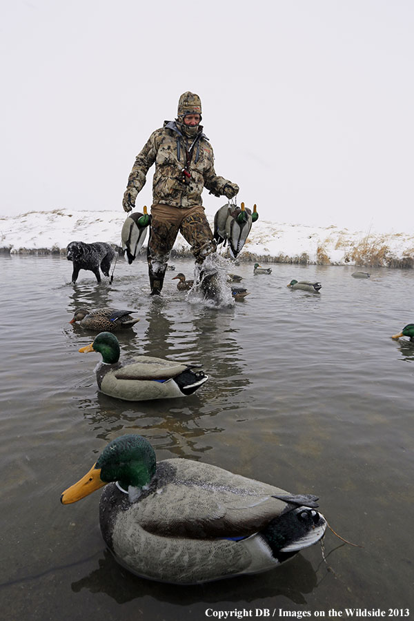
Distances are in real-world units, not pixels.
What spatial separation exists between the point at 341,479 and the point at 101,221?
1146 inches

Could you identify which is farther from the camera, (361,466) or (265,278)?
(265,278)

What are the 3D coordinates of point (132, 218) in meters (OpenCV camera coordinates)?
(-1.45, -1.80, 7.03)

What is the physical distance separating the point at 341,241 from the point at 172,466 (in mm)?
23764

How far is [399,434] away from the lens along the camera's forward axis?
2.97 m

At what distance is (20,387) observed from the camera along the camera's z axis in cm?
373

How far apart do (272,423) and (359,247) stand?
2142 cm

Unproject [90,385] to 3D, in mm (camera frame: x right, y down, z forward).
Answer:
(-1248, 804, 3865)

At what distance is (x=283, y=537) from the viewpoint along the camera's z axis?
1688 mm

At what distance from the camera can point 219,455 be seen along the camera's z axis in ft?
8.68

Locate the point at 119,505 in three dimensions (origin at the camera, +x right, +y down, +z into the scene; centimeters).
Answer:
(-47, 104, 191)

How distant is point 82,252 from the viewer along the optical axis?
34.5ft

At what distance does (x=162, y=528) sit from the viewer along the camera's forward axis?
175 cm

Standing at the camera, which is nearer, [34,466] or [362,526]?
[362,526]

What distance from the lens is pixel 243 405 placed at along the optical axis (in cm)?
343

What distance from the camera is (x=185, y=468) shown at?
201 cm

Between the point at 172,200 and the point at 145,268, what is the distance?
9655 millimetres

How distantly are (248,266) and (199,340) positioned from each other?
14.8 meters

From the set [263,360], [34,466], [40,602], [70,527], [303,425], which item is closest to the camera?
[40,602]

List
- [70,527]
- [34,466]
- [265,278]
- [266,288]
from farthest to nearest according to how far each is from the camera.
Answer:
[265,278]
[266,288]
[34,466]
[70,527]

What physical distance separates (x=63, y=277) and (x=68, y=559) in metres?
11.9

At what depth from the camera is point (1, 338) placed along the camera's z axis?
18.1 feet
